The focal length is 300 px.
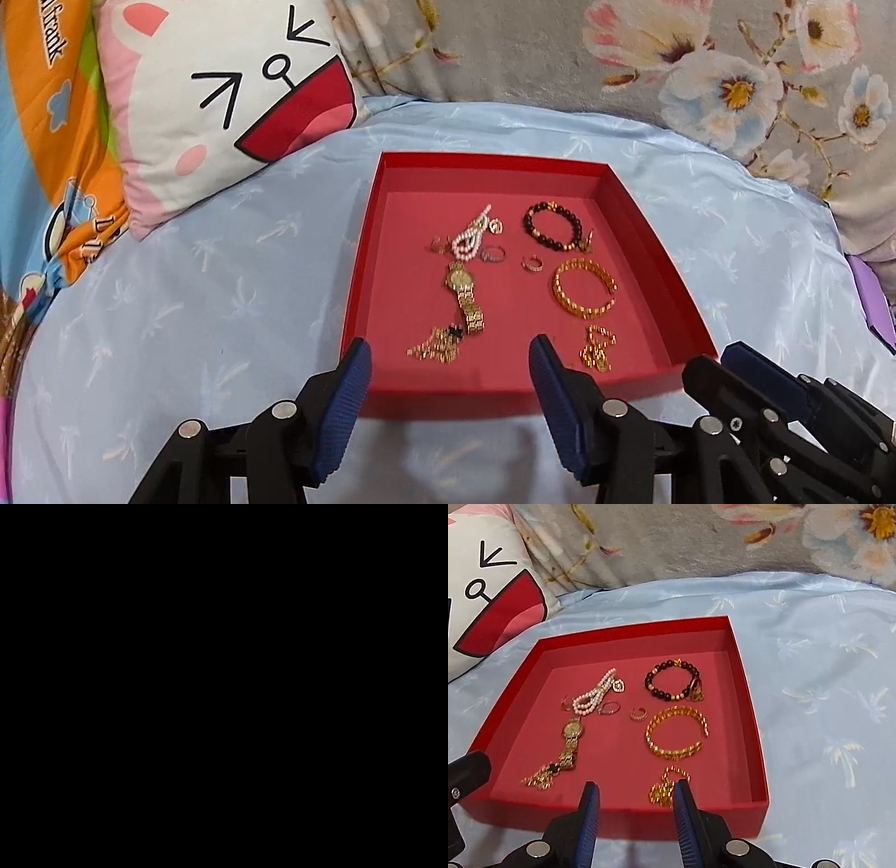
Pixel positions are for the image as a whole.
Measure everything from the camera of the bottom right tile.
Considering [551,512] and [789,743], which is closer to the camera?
[789,743]

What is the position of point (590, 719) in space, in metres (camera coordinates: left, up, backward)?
(0.085, -0.034, -0.307)

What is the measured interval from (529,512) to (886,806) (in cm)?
68.6

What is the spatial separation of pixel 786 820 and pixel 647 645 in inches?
10.02

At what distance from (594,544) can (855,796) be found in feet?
1.75

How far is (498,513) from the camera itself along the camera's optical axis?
465 millimetres

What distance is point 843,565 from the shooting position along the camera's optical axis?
40.5 centimetres

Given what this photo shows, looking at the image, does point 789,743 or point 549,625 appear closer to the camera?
point 789,743

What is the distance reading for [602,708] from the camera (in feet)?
1.04

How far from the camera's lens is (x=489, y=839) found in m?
0.20

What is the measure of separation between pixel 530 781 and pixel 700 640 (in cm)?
24.5

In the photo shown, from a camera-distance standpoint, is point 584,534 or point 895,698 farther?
point 584,534

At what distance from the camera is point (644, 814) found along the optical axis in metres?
0.17

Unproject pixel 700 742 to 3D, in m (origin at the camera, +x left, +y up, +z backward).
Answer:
(-0.025, -0.048, -0.256)

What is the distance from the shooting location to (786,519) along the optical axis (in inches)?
15.14

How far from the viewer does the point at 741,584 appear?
448 mm

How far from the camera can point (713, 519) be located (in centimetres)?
41.8
